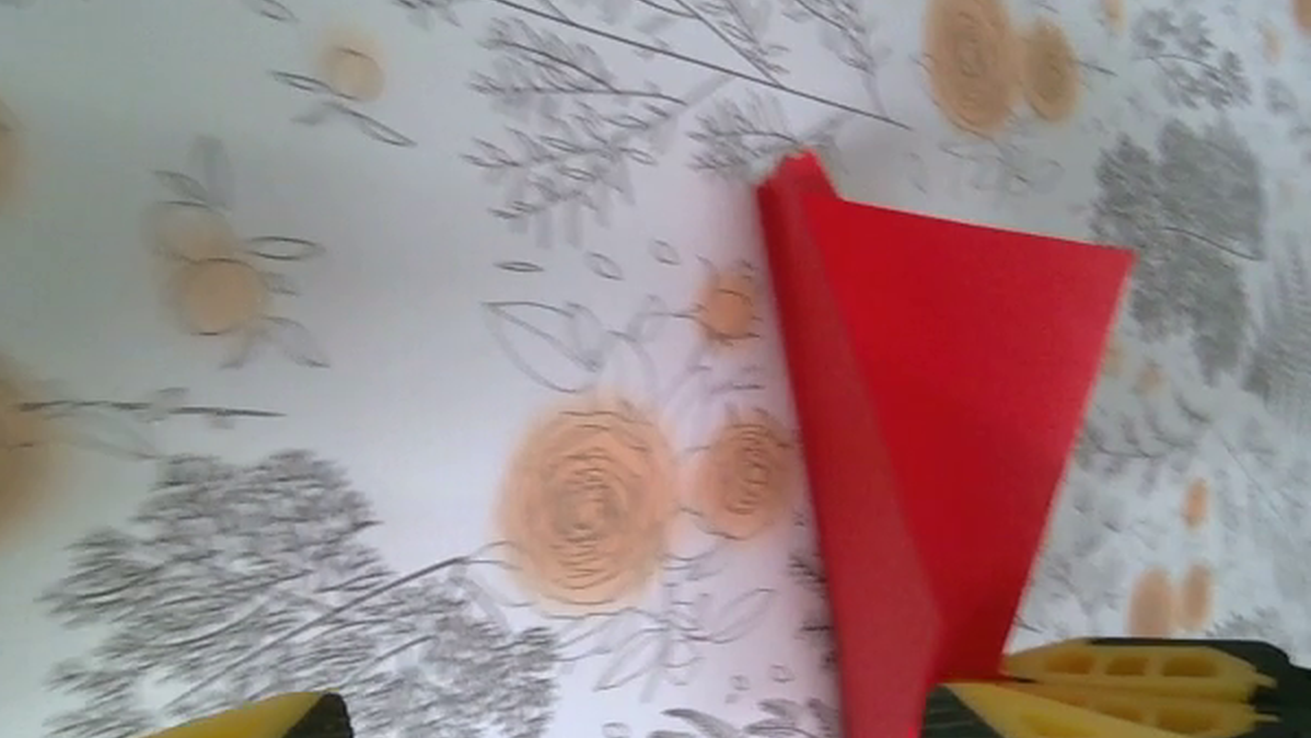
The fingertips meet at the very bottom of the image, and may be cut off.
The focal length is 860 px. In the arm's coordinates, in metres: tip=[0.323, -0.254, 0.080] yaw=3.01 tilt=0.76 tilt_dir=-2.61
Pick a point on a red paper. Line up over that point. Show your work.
Red paper: at (944, 340)
Going straight down, the gripper lands at: (401, 612)
Gap right in the picture: about 0.096 m
Gap up in the picture: about 0.047 m
Picture right, in the arm's axes = (cos(yaw), sin(yaw)) = (cos(3.01), sin(3.01)) = (-0.991, 0.131)
Picture up, in the arm's axes = (-sin(yaw), cos(yaw)) = (-0.131, -0.991)
Move = gap right * picture right + gap up * picture up = 0.096 * (-0.991, 0.131) + 0.047 * (-0.131, -0.991) = (-0.101, -0.034) m
New position = tip + move = (0.323, -0.254) + (-0.101, -0.034) = (0.222, -0.288) m
Distance to move = sqrt((-0.101)^2 + (-0.034)^2) = 0.107 m
Already lined up (within 0.02 m)? 0.107 >= 0.02, so no
